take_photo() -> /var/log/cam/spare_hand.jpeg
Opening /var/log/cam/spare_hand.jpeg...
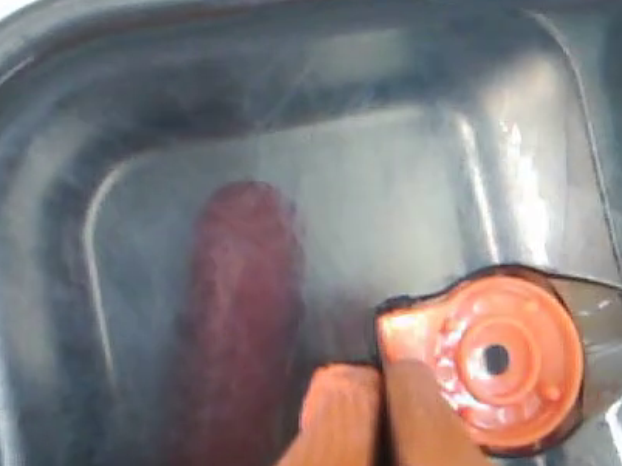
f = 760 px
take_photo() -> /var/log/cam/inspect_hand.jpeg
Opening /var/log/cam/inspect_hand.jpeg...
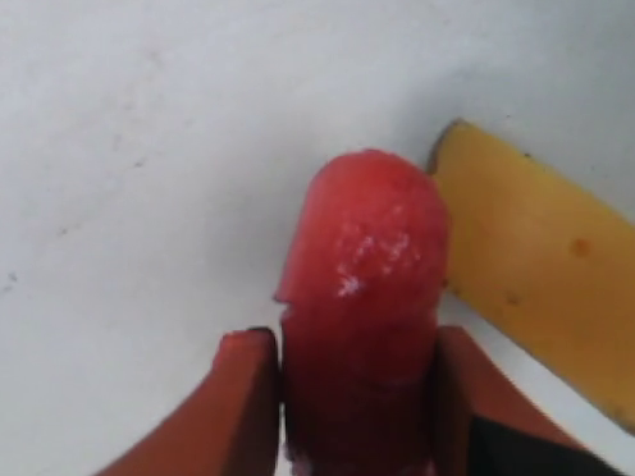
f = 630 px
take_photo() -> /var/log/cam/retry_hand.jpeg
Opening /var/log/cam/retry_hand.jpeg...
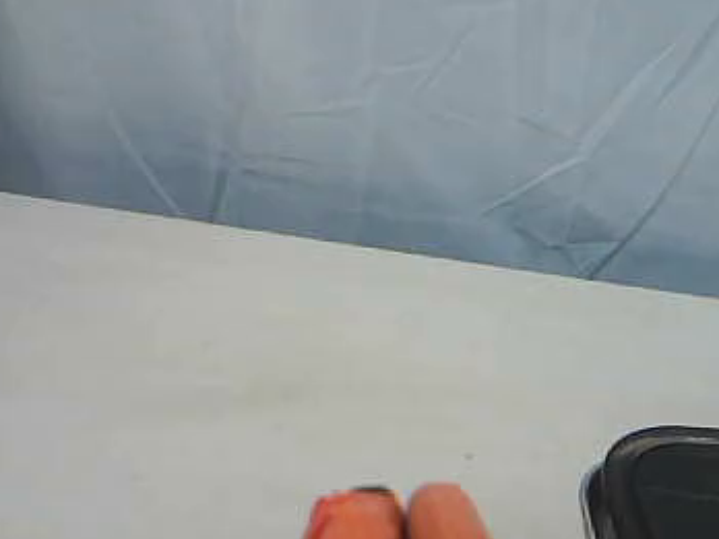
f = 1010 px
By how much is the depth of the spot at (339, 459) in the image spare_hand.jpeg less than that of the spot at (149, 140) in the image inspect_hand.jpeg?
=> 3.6 centimeters
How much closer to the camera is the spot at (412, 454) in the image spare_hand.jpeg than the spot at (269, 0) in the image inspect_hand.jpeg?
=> 2.6 centimeters
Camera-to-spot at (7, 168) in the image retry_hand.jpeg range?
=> roughly 75.7 centimeters
